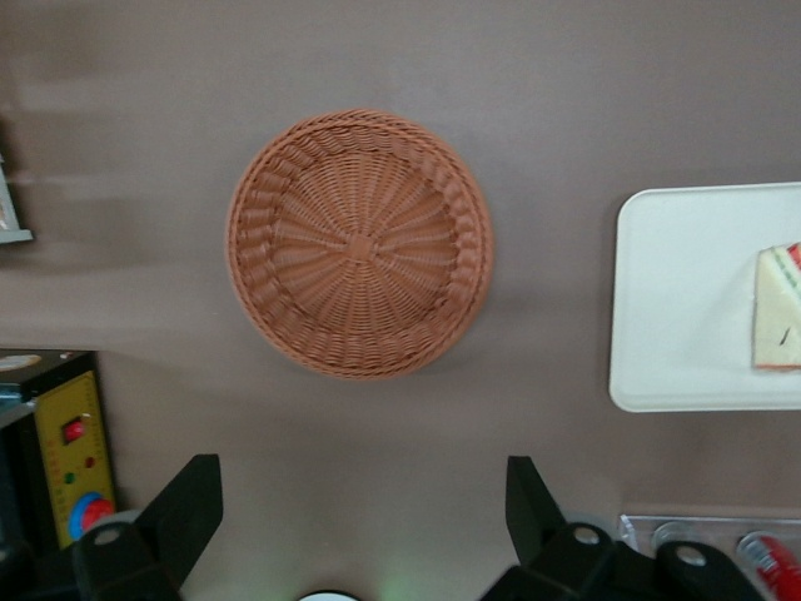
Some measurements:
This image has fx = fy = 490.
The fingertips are 431 mm off the table.
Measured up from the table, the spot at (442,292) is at 19 mm.
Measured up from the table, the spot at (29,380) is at 109 mm.
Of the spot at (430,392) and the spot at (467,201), the spot at (467,201) is higher.
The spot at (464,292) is 46 mm above the table.
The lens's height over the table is 577 mm.
